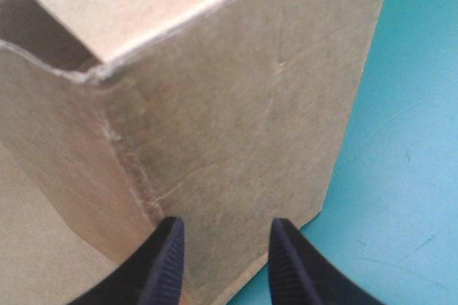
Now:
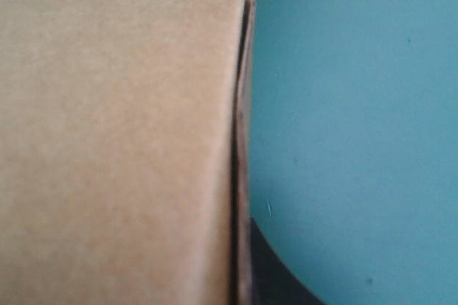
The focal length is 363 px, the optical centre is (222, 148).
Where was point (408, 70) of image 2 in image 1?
out of view
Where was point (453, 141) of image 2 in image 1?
out of view
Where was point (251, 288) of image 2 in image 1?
on the gripper
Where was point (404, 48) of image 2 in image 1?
out of view
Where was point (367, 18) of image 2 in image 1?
out of view
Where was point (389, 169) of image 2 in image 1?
out of view
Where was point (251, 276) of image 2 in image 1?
on the gripper
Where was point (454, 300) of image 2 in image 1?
out of view
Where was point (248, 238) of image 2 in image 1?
on the gripper
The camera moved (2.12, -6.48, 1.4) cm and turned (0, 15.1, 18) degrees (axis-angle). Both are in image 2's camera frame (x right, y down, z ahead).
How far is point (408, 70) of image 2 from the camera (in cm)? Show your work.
In image 1: out of view, so can't triangulate
Depth: about 25.8 cm
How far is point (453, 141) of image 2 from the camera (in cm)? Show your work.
In image 1: out of view, so can't triangulate
Depth: about 23.9 cm
